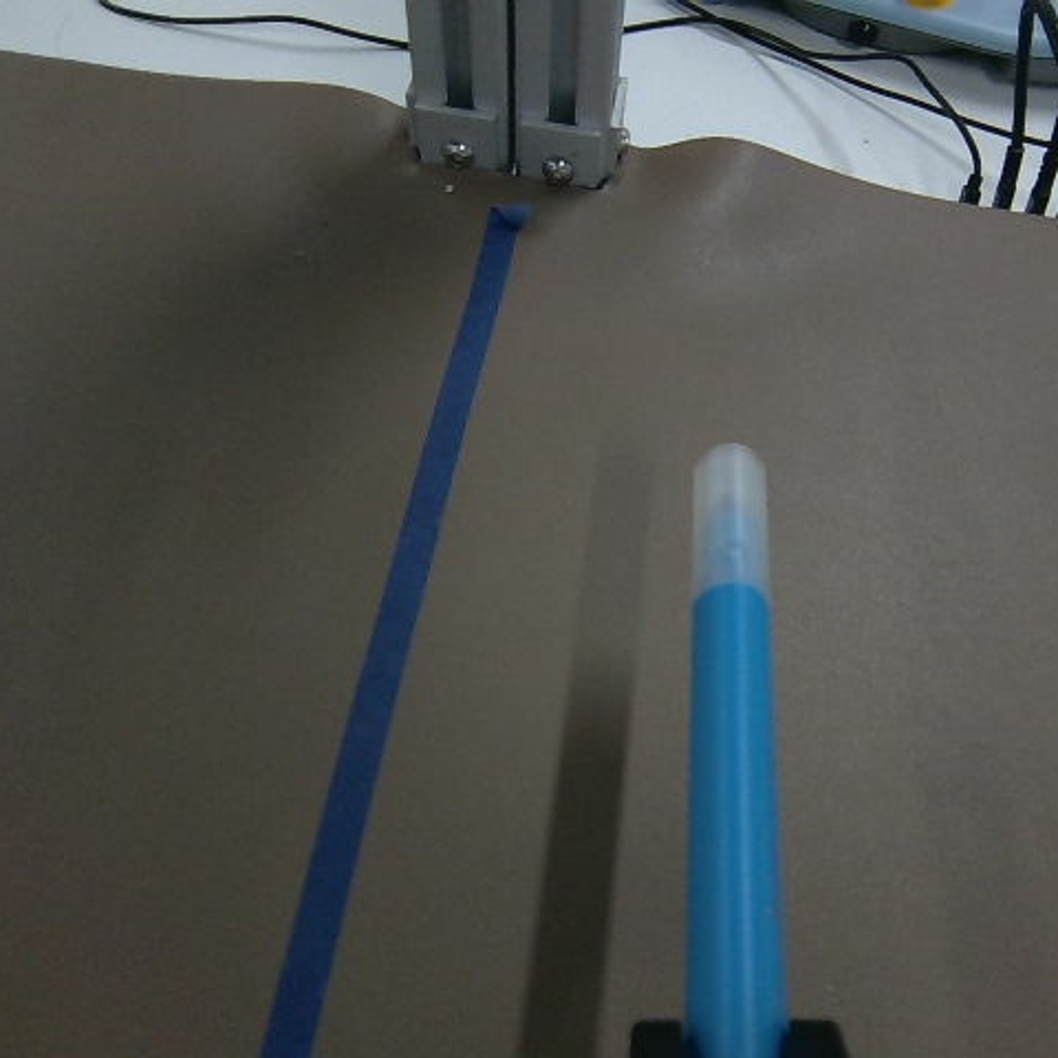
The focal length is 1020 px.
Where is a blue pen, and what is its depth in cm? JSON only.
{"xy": [737, 997], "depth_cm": 14.8}
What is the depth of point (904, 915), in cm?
23.2
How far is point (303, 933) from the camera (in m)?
0.217
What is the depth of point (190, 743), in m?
0.236
